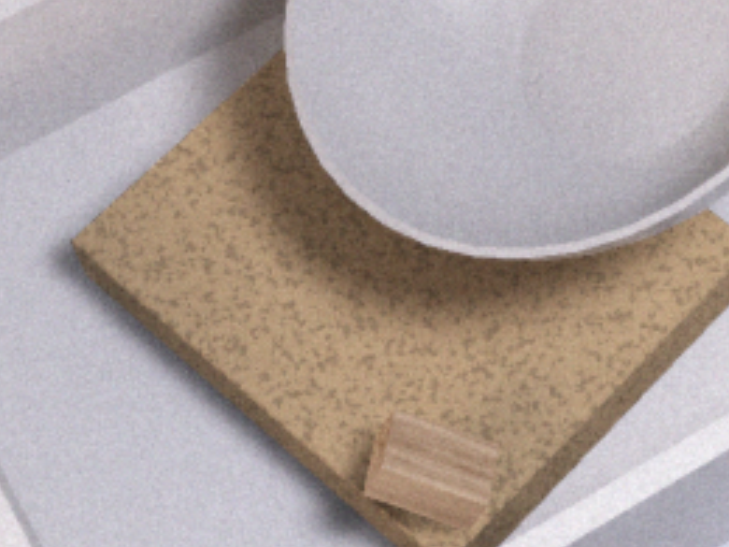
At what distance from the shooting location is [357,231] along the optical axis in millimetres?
793

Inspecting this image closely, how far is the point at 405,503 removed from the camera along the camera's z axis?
0.730 meters

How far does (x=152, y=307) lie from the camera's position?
2.590ft

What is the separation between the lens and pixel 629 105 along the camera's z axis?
76.4 centimetres

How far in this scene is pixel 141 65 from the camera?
0.851 meters

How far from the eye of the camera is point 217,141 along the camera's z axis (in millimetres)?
815

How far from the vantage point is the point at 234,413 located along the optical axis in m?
0.798

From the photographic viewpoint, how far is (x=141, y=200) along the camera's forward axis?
80.8 centimetres

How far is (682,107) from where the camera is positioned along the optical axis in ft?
2.476

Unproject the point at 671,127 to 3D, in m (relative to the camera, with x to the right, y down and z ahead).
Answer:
(0.096, -0.046, 0.754)
